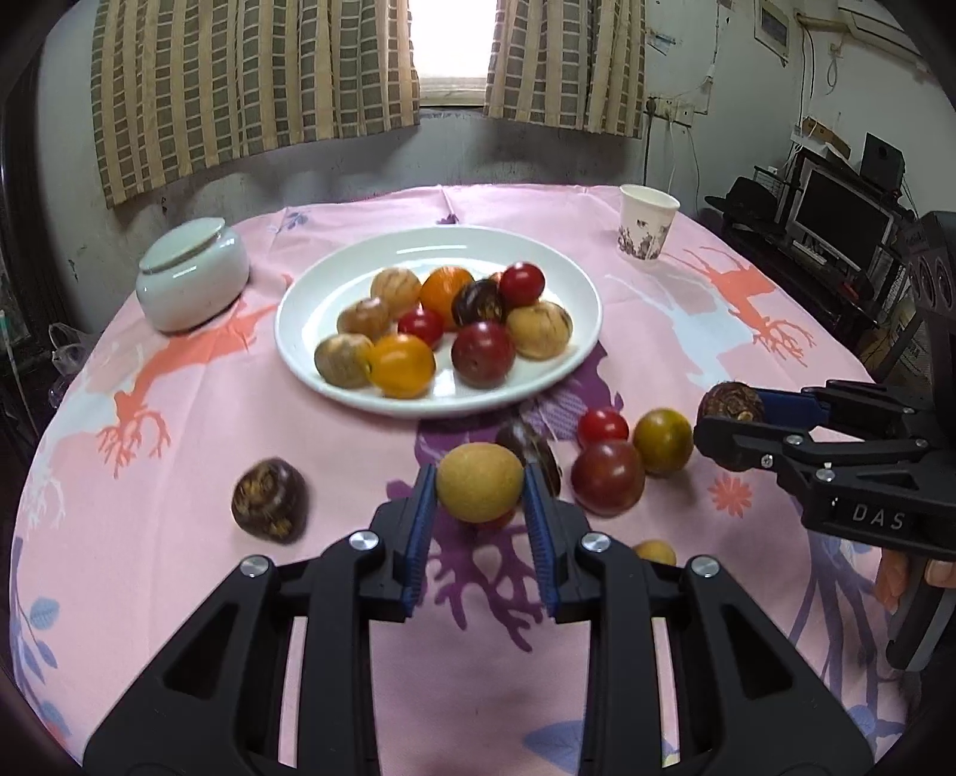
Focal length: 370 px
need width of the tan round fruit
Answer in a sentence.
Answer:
The tan round fruit has a width of 28 mm.
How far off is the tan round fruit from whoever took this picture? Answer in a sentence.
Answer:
The depth at the tan round fruit is 109 mm.
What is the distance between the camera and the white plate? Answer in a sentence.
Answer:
The photo places the white plate at a depth of 312 mm.
